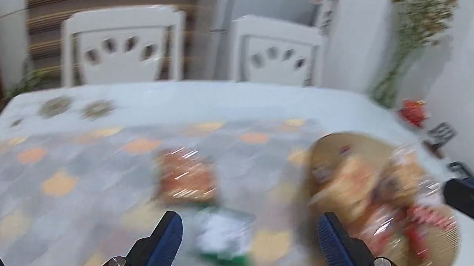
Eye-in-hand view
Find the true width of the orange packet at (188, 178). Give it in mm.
72 mm
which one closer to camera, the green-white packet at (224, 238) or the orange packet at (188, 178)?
the green-white packet
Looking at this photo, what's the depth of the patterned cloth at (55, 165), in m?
0.271 m
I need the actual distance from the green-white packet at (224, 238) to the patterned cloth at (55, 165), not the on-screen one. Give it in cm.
27.1 cm
